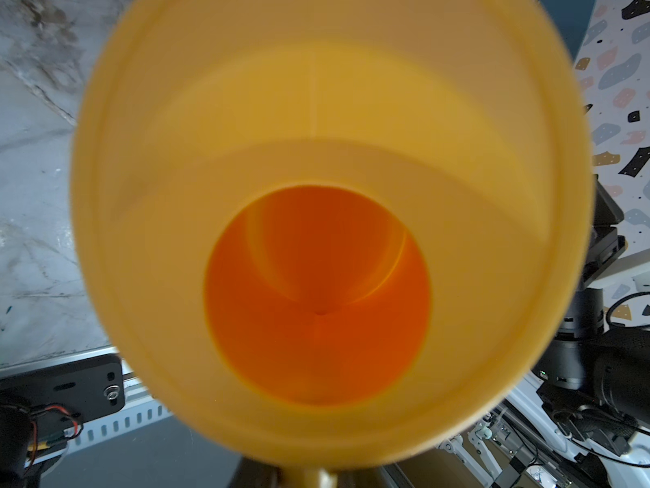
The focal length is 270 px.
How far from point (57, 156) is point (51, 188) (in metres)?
0.023

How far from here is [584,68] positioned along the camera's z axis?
0.607m

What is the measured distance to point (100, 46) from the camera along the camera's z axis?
0.580ft

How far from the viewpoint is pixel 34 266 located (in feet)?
0.646

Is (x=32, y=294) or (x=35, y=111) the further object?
(x=32, y=294)

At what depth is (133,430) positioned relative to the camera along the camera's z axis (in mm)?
312

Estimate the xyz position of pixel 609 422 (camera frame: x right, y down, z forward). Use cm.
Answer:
(24.5, 14.4, 24.3)

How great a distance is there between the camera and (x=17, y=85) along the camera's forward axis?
0.526 ft

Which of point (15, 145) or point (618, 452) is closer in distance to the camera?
point (15, 145)

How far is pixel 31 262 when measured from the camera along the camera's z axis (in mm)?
195

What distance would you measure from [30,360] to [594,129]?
0.946 meters

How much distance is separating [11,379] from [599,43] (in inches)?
39.89

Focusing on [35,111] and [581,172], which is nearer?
[581,172]

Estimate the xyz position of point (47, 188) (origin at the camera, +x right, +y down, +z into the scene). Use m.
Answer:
(-0.200, -0.038, 0.185)

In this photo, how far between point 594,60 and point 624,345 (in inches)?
24.82

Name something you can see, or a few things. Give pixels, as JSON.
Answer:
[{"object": "can", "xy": [317, 296]}]

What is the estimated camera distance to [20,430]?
0.218m

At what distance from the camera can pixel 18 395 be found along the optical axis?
215 millimetres
